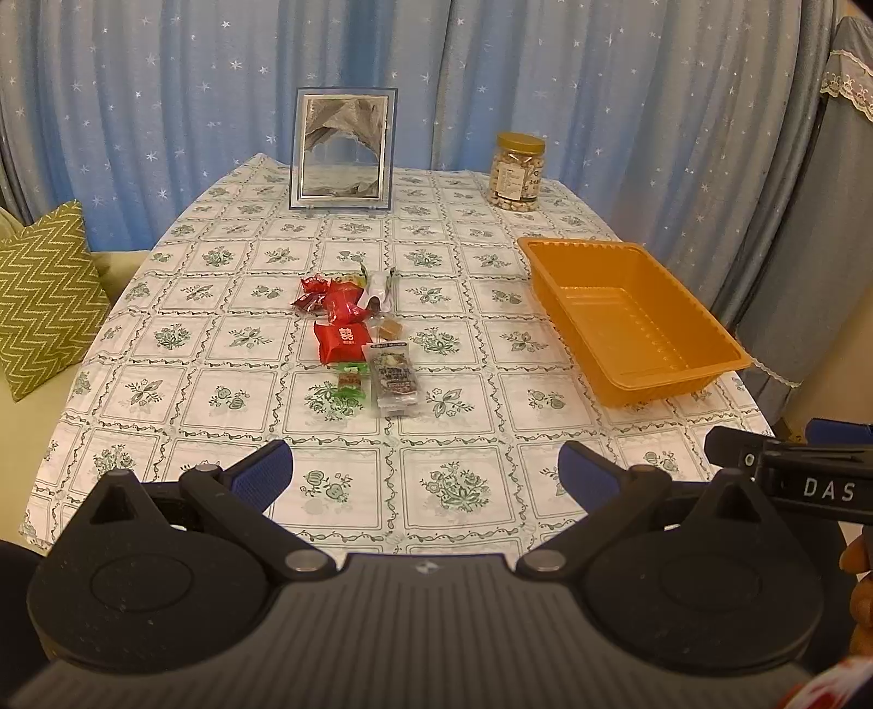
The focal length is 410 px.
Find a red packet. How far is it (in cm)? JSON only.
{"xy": [341, 343], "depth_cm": 38.7}
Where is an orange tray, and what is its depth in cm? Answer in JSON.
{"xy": [644, 341], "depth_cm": 47.6}
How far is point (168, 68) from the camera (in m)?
0.665
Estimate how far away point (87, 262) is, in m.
0.737
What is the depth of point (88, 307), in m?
0.744
